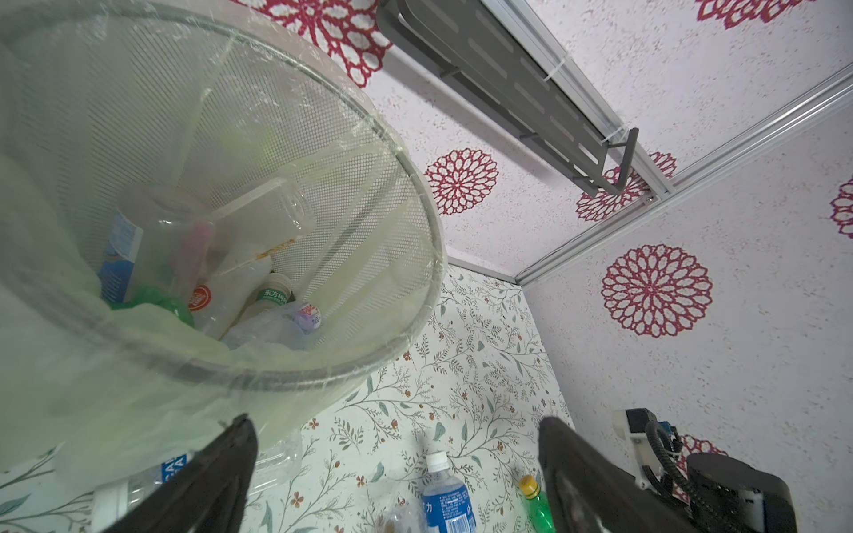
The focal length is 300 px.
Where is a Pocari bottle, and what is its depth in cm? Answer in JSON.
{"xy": [448, 509], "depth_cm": 37.3}
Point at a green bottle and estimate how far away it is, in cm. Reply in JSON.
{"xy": [534, 506], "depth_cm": 49.9}
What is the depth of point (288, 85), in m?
0.26
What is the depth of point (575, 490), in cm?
7.9
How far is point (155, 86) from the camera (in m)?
0.21
